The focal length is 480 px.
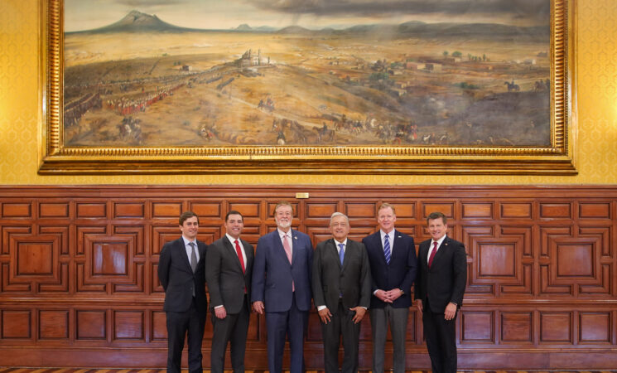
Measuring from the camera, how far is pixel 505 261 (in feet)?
16.8

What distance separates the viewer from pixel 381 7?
5309 mm

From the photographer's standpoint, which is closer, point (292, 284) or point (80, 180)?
point (292, 284)

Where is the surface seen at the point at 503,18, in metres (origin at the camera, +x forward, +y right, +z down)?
(5.29, 2.15, -1.85)

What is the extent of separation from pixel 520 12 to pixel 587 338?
3617 millimetres

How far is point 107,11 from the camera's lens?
5.40m

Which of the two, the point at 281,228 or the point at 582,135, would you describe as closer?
the point at 281,228

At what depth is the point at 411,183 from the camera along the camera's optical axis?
5227 millimetres

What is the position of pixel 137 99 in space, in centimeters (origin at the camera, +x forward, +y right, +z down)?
(534, -191, -98)

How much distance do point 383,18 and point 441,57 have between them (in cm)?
77

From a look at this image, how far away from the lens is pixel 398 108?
5.27 metres

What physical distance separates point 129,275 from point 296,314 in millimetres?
2036

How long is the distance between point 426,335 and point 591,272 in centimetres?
215

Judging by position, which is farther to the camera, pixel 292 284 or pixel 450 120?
pixel 450 120

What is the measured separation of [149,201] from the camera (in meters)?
5.20

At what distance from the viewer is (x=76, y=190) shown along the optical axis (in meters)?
5.22

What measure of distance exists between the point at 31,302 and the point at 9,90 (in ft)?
7.76

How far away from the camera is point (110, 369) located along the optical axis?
5098 mm

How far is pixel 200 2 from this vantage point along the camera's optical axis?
17.7 feet

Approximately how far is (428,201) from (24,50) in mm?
4791

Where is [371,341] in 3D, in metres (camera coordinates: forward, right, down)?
(5.08, 0.67, 1.65)
